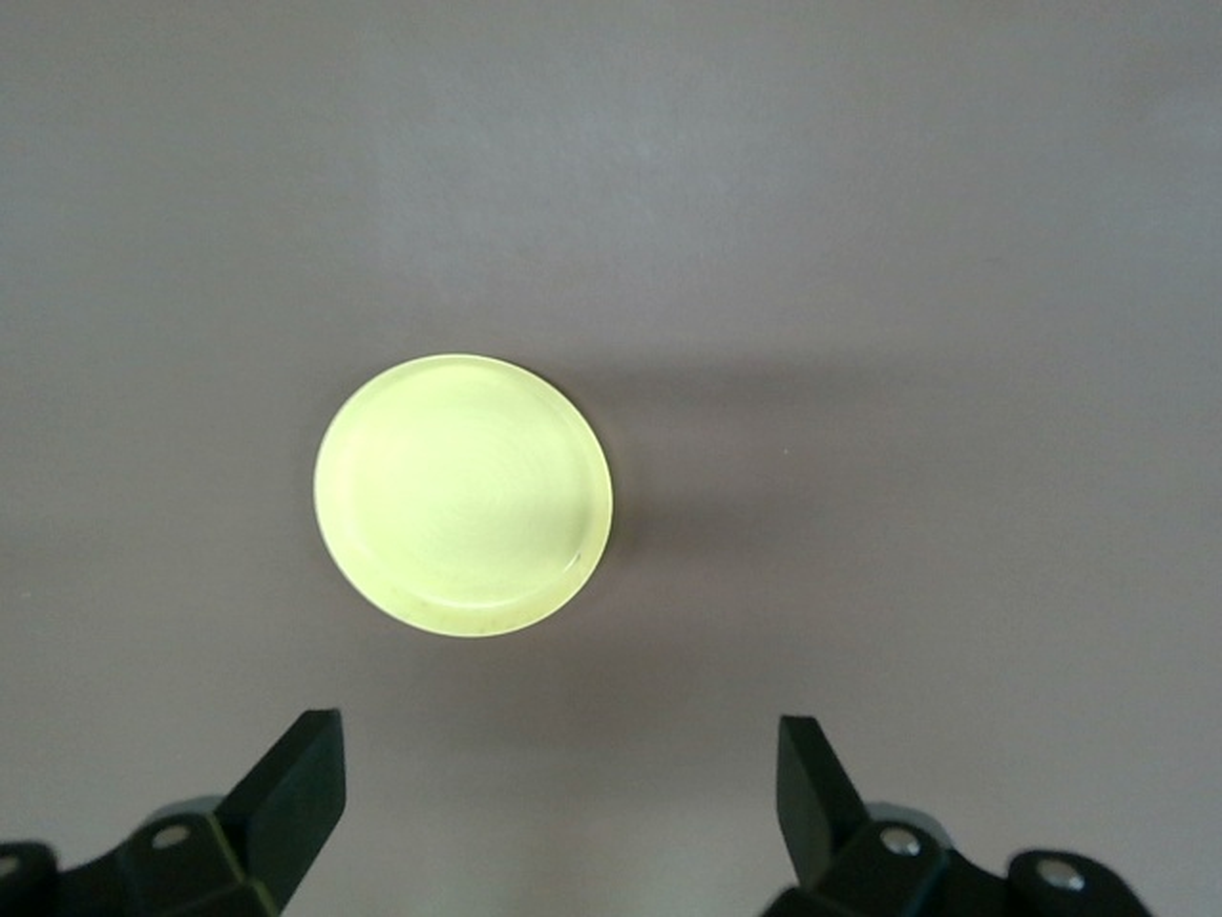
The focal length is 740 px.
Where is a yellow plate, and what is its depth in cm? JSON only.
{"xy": [464, 478], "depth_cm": 47.2}
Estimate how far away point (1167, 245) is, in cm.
43.5
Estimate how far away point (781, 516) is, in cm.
48.1
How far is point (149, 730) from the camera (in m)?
0.53
